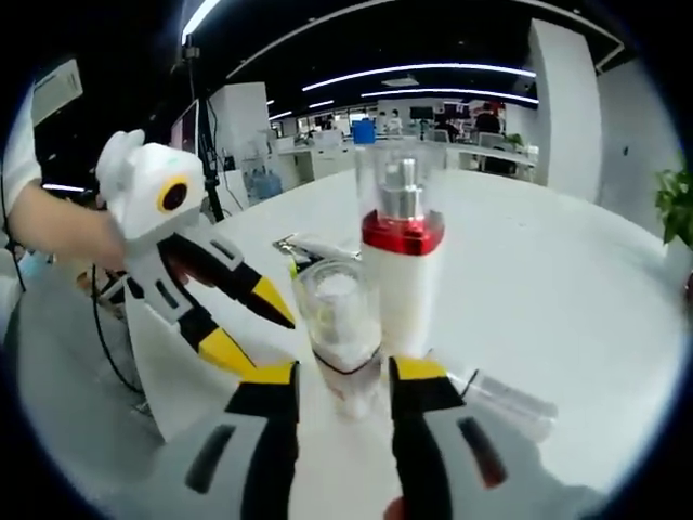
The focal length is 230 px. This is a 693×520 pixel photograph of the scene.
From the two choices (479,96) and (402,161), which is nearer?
(402,161)

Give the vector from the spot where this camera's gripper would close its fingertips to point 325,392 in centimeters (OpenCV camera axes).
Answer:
(-2.7, 5.0, 2.8)

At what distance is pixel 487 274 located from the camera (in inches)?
10.02

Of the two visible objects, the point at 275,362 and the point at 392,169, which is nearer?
the point at 392,169

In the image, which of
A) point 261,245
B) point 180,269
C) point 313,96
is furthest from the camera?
point 313,96

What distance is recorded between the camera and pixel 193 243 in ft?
0.51

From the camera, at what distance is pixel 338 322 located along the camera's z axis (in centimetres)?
8.5

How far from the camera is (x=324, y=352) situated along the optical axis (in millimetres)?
92

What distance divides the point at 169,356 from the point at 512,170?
3.25 m

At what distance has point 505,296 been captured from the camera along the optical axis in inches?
8.49

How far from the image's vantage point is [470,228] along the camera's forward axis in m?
0.37

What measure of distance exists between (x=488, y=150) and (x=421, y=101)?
9.931ft

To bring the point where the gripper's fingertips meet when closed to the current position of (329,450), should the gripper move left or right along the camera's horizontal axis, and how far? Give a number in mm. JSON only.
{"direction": "left", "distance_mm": 22}

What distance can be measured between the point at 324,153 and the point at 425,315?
2.97 meters

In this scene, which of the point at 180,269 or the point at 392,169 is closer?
the point at 392,169

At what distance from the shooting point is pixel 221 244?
17.2cm

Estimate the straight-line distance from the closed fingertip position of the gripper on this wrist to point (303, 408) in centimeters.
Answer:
7.5

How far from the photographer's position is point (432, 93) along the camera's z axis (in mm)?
4058

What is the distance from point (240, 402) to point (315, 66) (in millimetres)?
5347

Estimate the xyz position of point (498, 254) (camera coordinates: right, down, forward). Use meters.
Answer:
(0.233, -0.007, 0.289)

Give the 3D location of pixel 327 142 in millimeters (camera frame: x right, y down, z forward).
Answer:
(-243, -1612, 2855)

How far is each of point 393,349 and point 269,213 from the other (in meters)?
0.51

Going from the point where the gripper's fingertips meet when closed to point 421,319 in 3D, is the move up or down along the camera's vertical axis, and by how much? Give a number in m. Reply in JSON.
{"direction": "up", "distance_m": 0.022}

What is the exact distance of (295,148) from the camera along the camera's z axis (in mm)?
3133

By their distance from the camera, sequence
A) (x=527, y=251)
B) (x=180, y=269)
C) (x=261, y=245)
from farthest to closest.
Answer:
(x=261, y=245) > (x=527, y=251) > (x=180, y=269)

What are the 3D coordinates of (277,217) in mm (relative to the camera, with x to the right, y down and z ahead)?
(-161, -100, 522)

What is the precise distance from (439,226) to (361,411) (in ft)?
0.39
